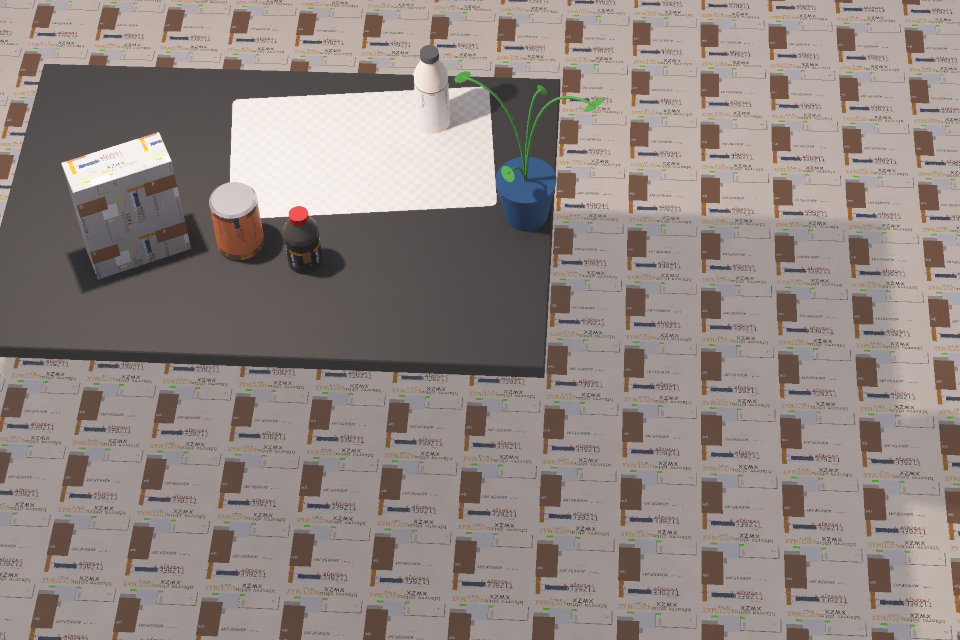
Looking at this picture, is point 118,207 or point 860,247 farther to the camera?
point 860,247

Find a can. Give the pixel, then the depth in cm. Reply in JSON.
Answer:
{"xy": [236, 220], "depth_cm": 306.4}

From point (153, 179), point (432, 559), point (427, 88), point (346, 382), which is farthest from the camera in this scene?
point (346, 382)

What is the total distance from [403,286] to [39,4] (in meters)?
1.935

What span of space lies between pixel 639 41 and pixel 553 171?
1.502 m

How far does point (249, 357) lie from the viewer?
3036 millimetres

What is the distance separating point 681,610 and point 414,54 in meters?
1.519

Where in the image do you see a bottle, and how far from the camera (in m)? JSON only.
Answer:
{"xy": [302, 241], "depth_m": 3.061}

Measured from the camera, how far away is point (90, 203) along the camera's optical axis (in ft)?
9.821

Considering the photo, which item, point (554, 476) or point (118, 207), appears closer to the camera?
point (118, 207)

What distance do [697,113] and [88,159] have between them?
1.785 m

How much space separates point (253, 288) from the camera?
3.111 metres

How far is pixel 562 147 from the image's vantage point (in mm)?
4365

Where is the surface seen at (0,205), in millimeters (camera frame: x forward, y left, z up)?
(4306, 1030, 246)

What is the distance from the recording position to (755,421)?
3924 mm

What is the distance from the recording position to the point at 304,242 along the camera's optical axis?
306.4 centimetres

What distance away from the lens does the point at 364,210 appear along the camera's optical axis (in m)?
3.199

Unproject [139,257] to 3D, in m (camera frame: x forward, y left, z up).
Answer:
(3.128, 0.532, 0.098)

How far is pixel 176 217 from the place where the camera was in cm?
309.2
